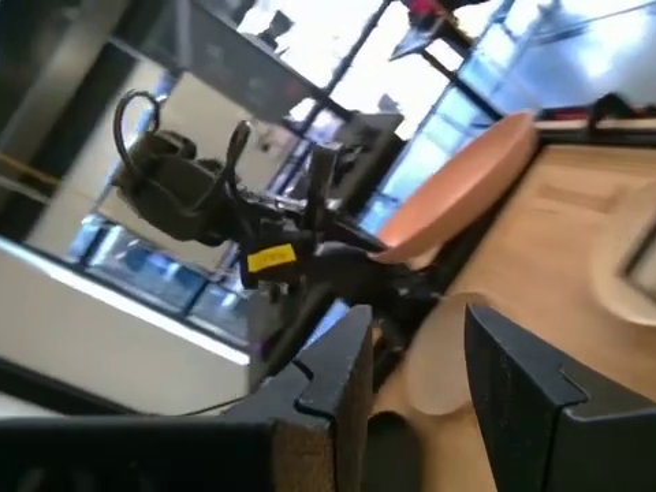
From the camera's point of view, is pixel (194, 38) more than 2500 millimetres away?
no
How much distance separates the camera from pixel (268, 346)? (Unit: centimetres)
116.7 centimetres
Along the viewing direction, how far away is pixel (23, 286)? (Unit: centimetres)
336.7 centimetres
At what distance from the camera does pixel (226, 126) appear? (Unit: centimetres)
322.5 centimetres
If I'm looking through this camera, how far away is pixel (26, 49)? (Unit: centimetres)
302.3 centimetres
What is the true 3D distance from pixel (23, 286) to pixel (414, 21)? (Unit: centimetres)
318.9 centimetres
